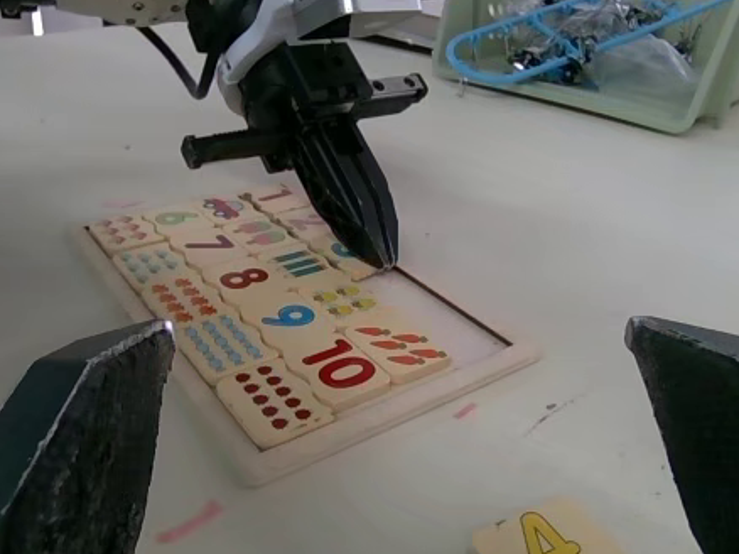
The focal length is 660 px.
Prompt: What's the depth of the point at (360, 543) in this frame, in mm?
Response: 177 millimetres

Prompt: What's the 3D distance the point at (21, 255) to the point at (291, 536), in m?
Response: 0.205 metres

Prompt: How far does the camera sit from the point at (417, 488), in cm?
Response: 19.6 centimetres

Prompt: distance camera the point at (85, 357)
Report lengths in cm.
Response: 7.5 centimetres

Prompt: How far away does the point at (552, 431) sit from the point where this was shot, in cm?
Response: 22.3 centimetres

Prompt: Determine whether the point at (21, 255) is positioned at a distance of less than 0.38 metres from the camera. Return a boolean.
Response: true

